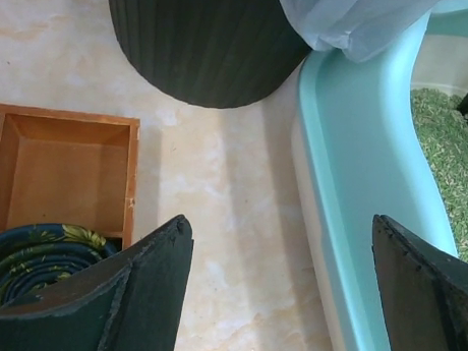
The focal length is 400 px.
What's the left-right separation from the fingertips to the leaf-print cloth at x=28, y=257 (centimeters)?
15.9 cm to the left
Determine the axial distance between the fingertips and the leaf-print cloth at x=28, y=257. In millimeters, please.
Roughly 36 mm
